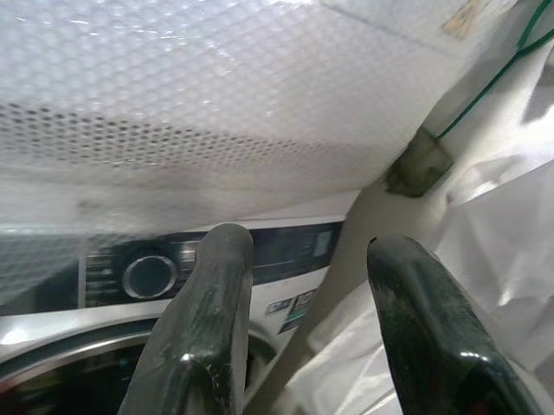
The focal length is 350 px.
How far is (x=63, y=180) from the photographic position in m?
0.258

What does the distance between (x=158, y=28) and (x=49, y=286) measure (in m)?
0.249

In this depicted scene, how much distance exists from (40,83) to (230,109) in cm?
11.9

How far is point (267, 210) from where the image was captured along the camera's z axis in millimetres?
401

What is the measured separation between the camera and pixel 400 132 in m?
0.398

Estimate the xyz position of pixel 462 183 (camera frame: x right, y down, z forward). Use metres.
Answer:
(0.269, -0.039, 0.509)

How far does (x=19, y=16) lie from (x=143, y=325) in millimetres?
328

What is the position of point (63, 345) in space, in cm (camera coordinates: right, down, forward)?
(-22.9, 14.4, 37.0)

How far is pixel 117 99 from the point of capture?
226 mm

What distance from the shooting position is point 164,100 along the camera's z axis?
238mm

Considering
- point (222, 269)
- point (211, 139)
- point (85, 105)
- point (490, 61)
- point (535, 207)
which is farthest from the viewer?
point (490, 61)

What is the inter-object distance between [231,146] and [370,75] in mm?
135

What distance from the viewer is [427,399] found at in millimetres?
65

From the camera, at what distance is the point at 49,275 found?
30.7 centimetres

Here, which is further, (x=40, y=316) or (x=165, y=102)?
(x=40, y=316)

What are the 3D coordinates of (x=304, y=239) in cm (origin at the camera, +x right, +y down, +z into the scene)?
(3.5, 4.0, 48.4)

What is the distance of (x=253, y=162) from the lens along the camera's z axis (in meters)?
0.314

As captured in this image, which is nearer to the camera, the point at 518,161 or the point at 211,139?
the point at 211,139

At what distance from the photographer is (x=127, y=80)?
0.721 feet

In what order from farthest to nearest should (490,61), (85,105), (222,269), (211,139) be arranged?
1. (490,61)
2. (211,139)
3. (85,105)
4. (222,269)

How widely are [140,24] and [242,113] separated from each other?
3.66 inches

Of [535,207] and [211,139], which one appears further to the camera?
[535,207]

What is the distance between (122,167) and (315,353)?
0.522m
